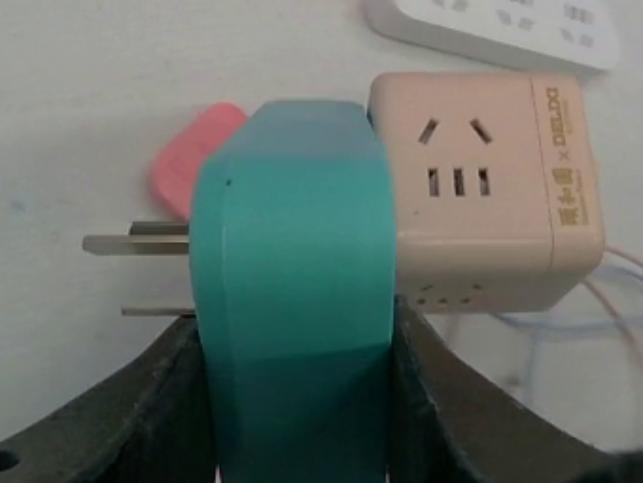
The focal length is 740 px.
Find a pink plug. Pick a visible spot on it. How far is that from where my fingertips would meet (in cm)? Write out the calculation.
Where the fingertips would meet: at (307, 304), depth ≈ 14.8 cm
Pink plug: at (178, 161), depth ≈ 31.3 cm
Ahead = object depth - fingertip depth = 31.3 - 14.8 = 16.5 cm
Right of the fingertips ≈ -6.4 cm
Down from the fingertips ≈ -3.3 cm
Straight-line distance = √(ahead² + right² + down²) = √(16.5² + (-6.4)² + (-3.3)²) = 18.0 cm
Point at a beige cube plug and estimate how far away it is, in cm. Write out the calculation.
Location: (494, 171)
Edges: (473, 74), (505, 308)
Span in the image = √((505 - 473)² + (308 - 74)²) = 236 px
True span ≈ 6.3 cm
Distance = focal length · true span / span in the image = 740 · 6.3 / 236 = 19.8 cm
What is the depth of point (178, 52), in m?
0.347
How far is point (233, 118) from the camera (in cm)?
33.0
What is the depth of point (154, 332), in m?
0.305
